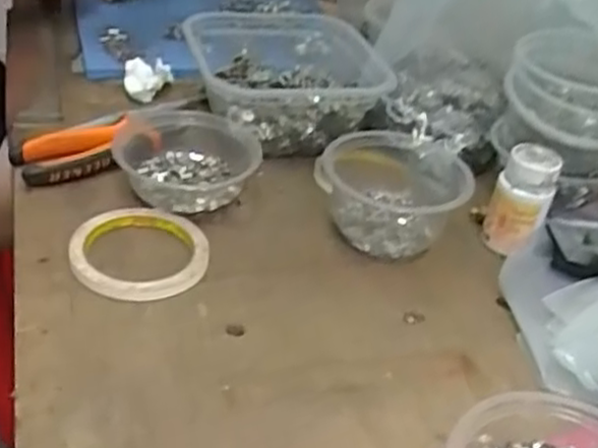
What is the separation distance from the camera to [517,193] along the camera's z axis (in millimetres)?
580

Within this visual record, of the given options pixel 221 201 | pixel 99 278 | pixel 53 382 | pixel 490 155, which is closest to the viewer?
pixel 53 382

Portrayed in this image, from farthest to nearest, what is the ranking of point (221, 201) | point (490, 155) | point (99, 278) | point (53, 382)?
point (490, 155)
point (221, 201)
point (99, 278)
point (53, 382)

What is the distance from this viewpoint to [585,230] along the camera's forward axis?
627 millimetres

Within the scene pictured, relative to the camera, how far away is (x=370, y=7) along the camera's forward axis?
87.9 centimetres

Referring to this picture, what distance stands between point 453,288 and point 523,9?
0.317 meters

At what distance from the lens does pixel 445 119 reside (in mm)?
699

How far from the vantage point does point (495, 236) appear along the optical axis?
1.991ft

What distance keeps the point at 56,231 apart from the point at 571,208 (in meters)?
0.417

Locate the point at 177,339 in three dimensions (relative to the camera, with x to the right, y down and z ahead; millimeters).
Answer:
(-78, 75, 486)

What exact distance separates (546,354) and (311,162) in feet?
0.910

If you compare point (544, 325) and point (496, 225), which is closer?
point (544, 325)

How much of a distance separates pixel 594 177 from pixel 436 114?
151mm

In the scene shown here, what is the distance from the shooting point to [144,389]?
0.449m

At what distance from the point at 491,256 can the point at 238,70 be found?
30.6cm

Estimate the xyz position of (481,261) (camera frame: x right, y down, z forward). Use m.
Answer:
(0.144, 0.030, 0.593)

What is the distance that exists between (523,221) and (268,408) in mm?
263

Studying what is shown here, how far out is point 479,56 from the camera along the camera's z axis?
0.780 meters

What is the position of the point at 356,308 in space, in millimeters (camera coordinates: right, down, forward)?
(41, 60, 533)

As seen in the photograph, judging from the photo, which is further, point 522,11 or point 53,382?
point 522,11

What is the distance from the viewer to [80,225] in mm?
558

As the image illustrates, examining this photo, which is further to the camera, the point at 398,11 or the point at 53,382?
the point at 398,11

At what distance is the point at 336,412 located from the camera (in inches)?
17.94
